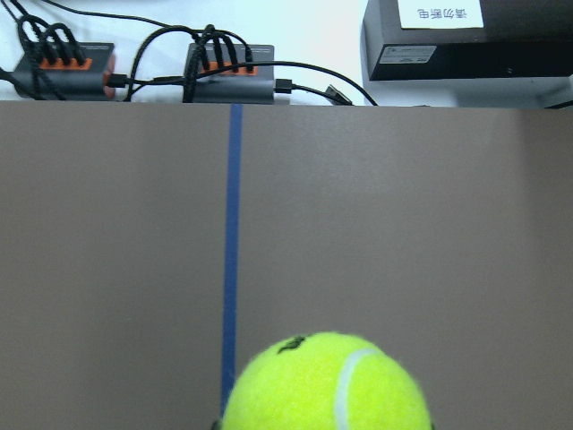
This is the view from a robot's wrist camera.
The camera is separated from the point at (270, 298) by 0.31 m.
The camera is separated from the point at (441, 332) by 0.31 m.
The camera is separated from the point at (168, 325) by 0.31 m.
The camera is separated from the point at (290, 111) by 0.34 m.
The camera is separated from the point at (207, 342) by 0.31 m.
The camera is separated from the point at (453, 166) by 0.34 m.
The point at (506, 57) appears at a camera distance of 0.42 m.
